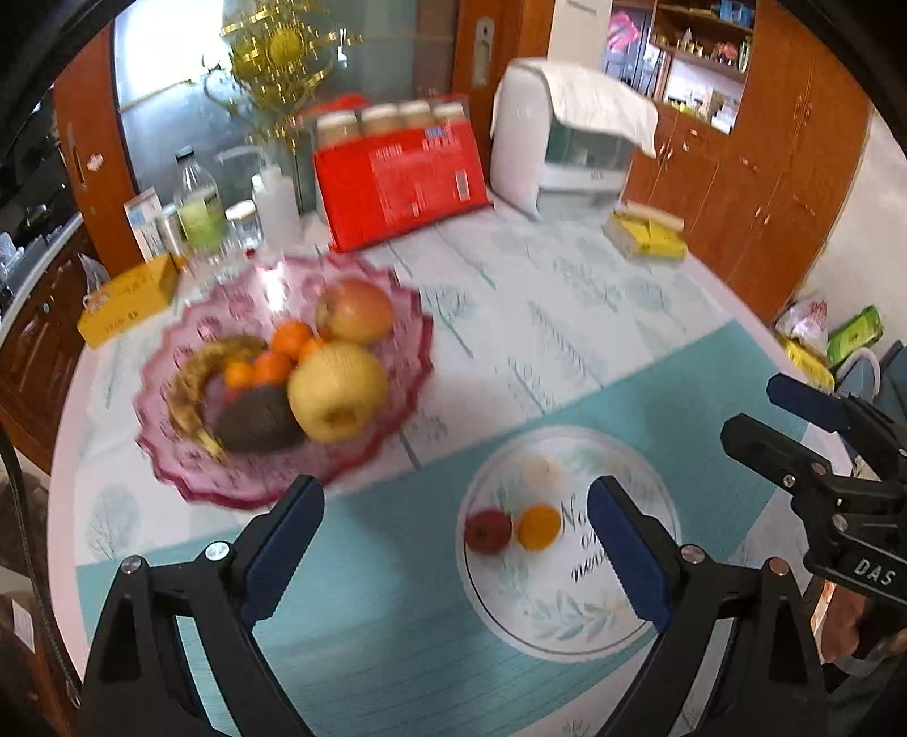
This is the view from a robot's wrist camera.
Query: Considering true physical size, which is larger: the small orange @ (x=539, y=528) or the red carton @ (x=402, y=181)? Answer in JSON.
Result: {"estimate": "red carton"}
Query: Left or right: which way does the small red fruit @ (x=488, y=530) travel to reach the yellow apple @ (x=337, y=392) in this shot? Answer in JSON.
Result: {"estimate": "left"}
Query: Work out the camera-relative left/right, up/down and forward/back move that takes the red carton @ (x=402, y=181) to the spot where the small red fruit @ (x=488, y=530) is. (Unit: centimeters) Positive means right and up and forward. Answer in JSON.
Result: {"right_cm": 9.4, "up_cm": -38.3, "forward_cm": -20.0}
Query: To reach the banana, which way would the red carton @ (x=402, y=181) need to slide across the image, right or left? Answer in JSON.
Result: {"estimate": "left"}
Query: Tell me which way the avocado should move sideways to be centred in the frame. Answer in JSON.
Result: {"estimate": "right"}
